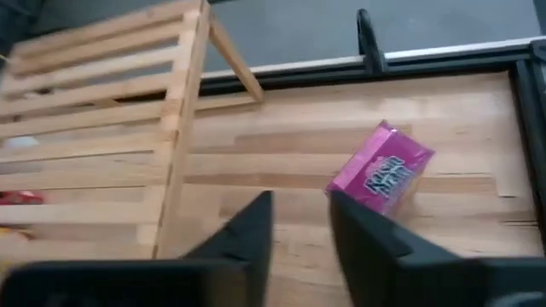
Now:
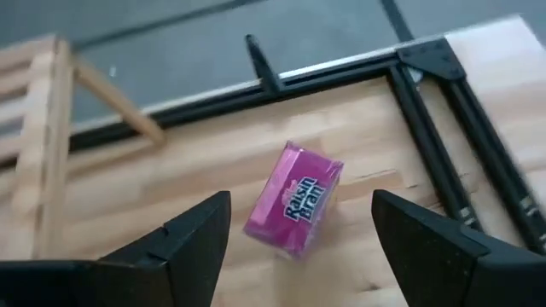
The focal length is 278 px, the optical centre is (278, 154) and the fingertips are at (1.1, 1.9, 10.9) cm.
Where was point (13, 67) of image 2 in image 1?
[170, 20]
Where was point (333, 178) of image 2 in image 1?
[420, 164]
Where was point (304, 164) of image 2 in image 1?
[394, 144]
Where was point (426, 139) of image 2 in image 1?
[540, 149]
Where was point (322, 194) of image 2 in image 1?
[405, 175]
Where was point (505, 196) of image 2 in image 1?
out of view
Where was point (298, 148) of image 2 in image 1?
[391, 128]
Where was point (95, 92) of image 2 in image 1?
[218, 47]
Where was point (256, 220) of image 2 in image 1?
[338, 184]
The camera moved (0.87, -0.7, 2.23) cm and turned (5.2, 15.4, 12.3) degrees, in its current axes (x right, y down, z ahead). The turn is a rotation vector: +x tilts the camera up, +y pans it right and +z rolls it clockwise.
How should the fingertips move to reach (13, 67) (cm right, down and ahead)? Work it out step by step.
In image 1: (170, 20)
Lens distortion: small
Without the rotation = (170, 20) rotated by (-5.2, -15.4, -12.3) degrees = (49, 68)
Shift in x = 49 − 13 = 36 px
Pixels from centre = 49 − 278 = -229 px
Depth = (focal length × move right − pixels from centre × move ahead) / shift = (278 × 0.87 − (-229) × 2.23) / 36 = (241.86 − (-510.67)) / 36 = 752.53 / 36 = 20.9 cm
Right of the camera ≈ -20.2 cm
Down from the camera ≈ -6.6 cm
Offset = (right, down, depth) − fingertips = (-20.2, -6.6, 20.9) − (1.1, 1.9, 10.9) = (-21.3, -8.5, 10.0) cm
Would the fingertips close on that exact spot? no
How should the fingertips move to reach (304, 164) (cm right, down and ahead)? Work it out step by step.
In image 1: (394, 144)
Lens distortion: small
Without the rotation = (394, 144) rotated by (-5.2, -15.4, -12.3) degrees = (312, 154)
Shift in y = 154 − 164 = -10 px
Pixels from centre = 154 − 154 = 0 px
Depth = (focal length × move down − pixels from centre × move ahead) / shift = (278 × (-0.7) − 0 × 2.23) / (-10) = (-194.6 − 0) / (-10) = -194.6 / (-10) = 19.5 cm
Right of the camera = (x − centre x) × depth / focal length = (304 − 278) × 19.5 / 278 = 1.8 cm
Down from the camera = (y − centre y) × depth / focal length = (164 − 154) × 19.5 / 278 = 0.7 cm
Offset = (right, down, depth) − fingertips = (1.8, 0.7, 19.5) − (1.1, 1.9, 10.9) = (0.7, -1.2, 8.6) cm
Would the fingertips close on that exact spot? no
